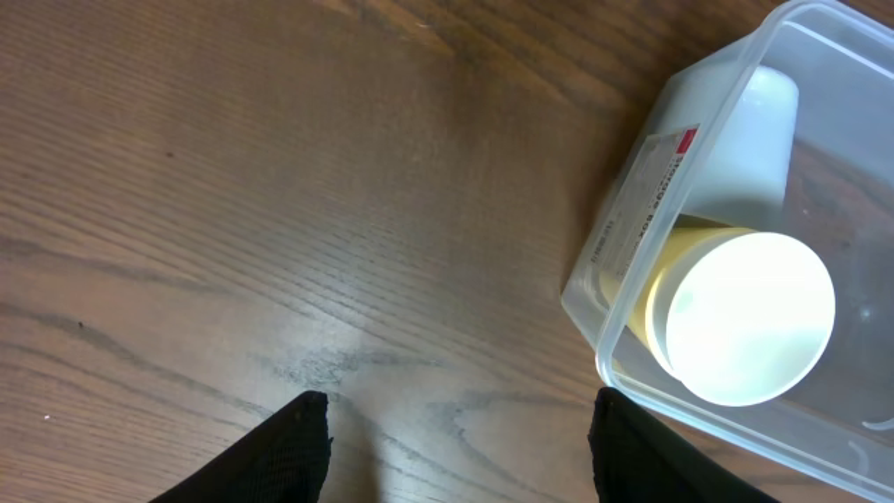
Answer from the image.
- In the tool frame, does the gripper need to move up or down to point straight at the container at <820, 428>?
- Move down.
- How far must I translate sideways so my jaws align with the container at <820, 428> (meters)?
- Should be 0.273 m right.
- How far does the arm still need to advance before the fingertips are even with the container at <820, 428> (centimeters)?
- 17.0 cm in the pointing direction.
